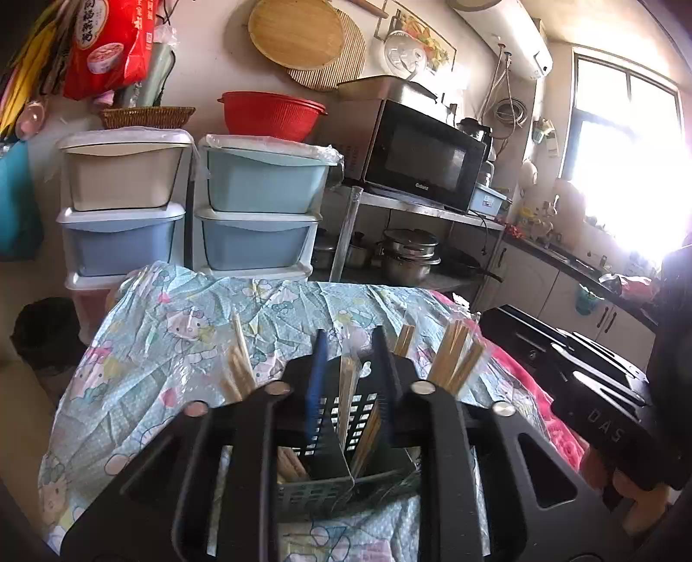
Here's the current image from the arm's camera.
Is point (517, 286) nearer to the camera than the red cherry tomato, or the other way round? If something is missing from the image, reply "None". None
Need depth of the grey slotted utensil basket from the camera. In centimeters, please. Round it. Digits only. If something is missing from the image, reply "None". 14
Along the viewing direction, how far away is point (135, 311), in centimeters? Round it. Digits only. 34
